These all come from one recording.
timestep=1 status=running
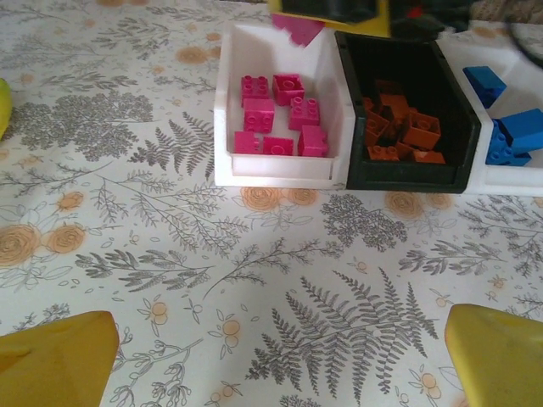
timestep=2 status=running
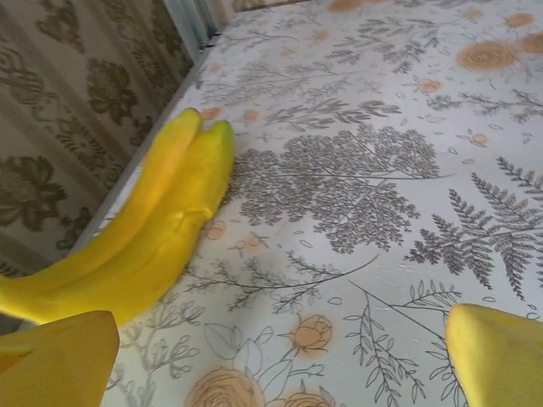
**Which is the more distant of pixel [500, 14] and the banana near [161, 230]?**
pixel [500, 14]

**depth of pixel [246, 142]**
270 mm

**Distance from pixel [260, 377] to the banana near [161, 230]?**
98 mm

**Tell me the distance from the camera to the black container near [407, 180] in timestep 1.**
312 mm

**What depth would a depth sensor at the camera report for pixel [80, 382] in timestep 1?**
79 mm

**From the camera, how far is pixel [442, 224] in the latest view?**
183 mm

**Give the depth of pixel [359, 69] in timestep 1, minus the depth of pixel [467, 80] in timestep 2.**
145 mm

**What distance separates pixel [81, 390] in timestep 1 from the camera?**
80 mm

